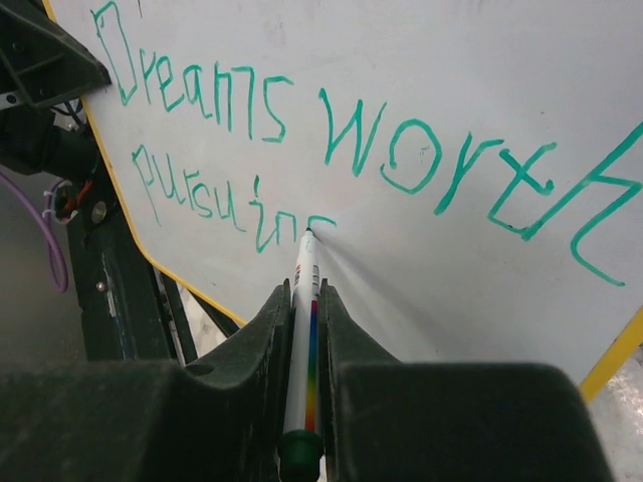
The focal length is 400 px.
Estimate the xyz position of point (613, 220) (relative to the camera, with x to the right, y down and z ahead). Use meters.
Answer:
(0.087, -0.007, 0.118)

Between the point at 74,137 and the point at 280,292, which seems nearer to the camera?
the point at 280,292

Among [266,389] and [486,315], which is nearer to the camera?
[266,389]

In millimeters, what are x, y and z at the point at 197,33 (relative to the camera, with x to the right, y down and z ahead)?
(-59, -97, 181)

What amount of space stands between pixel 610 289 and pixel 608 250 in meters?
0.01

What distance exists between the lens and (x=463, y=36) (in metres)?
0.12

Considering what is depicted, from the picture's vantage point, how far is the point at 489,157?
0.13 metres

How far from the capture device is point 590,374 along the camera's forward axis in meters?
0.15

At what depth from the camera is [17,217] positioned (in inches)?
24.90

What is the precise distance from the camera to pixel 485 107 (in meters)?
0.12

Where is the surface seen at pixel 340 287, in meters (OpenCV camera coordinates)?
(0.009, 0.024, 0.215)

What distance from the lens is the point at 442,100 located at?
13.0 centimetres

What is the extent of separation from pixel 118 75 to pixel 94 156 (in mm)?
340

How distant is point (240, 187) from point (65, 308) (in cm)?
42.5

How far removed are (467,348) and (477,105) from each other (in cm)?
10.9

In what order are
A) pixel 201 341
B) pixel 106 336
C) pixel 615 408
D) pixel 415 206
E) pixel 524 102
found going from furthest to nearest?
1. pixel 106 336
2. pixel 201 341
3. pixel 615 408
4. pixel 415 206
5. pixel 524 102

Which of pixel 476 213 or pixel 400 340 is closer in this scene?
pixel 476 213

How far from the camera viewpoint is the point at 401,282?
0.605 ft

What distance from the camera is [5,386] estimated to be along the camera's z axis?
0.110 ft

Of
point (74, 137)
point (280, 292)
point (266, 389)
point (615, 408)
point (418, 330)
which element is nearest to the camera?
point (266, 389)

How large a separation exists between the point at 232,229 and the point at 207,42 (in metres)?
0.11

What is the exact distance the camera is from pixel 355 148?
16.1cm

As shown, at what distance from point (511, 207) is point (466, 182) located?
17 millimetres
